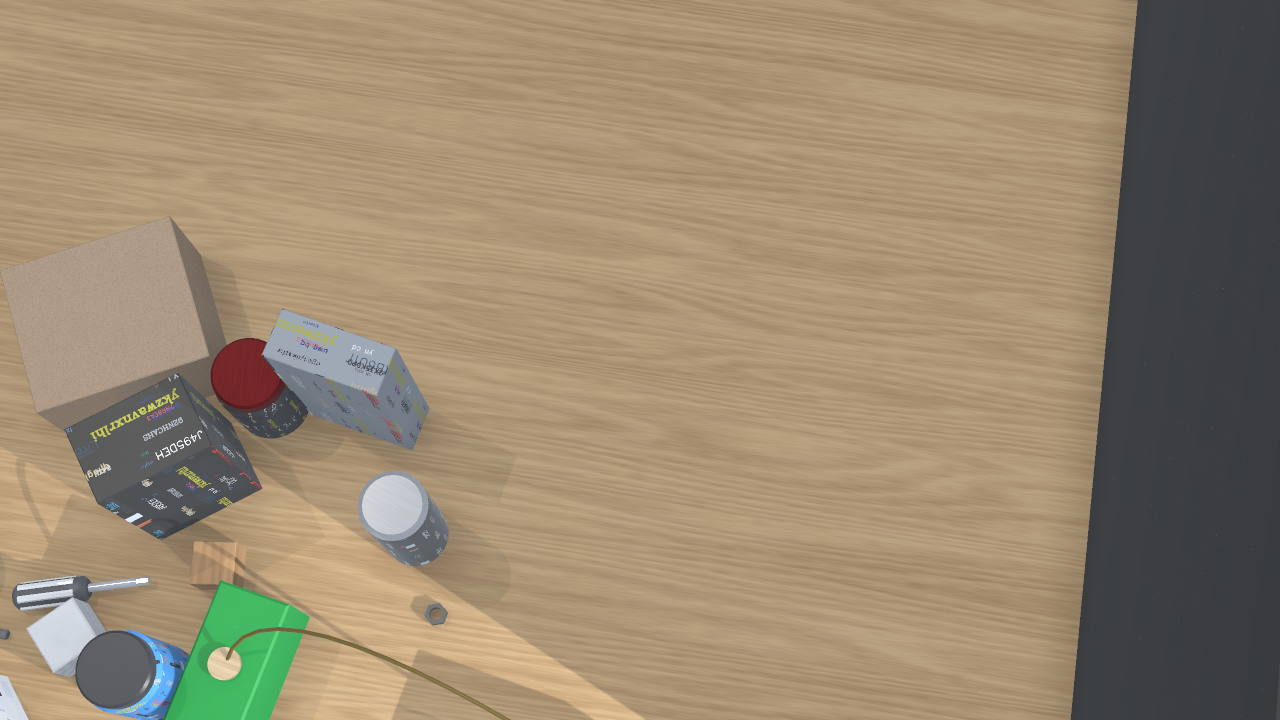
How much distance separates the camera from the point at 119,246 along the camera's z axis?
1.372m

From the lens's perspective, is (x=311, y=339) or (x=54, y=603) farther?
(x=54, y=603)

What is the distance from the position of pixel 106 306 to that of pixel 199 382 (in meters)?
0.096

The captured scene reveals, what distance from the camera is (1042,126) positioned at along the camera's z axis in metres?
1.495

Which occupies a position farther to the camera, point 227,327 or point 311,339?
point 227,327

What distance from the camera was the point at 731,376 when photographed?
1439 mm

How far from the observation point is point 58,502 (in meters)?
1.418

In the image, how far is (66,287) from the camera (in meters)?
1.364

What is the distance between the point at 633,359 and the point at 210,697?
43.4cm

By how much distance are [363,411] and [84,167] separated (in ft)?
1.247

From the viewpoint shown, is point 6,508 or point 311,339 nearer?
point 311,339

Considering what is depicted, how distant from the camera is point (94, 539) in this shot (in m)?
1.410

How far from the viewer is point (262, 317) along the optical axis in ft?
4.784

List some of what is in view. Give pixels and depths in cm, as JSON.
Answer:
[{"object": "jar", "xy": [255, 390], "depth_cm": 133.7}, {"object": "can", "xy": [403, 518], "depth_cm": 127.5}]

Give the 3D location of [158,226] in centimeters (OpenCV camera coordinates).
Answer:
(-38.6, -10.7, 137.7)

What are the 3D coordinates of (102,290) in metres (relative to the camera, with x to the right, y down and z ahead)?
(-0.427, -0.055, 1.363)

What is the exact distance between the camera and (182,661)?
1.336 m

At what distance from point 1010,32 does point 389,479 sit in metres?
0.681
